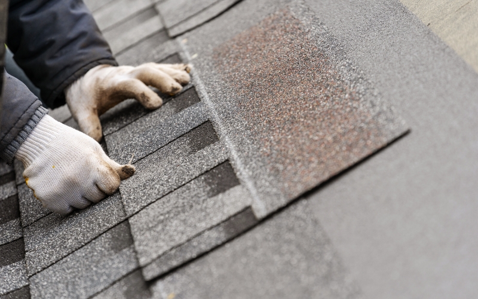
From the lens, the dirty work glove near [121, 89] is about 96.7 centimeters away.
